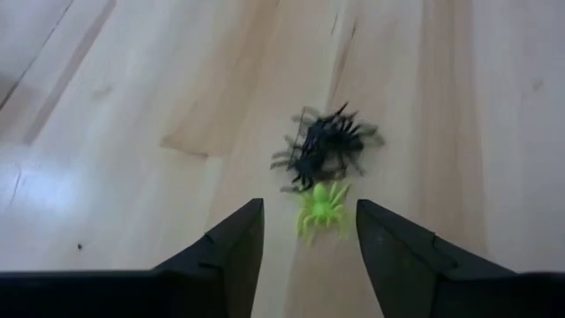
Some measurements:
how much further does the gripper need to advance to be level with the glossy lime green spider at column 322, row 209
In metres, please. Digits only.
0.016

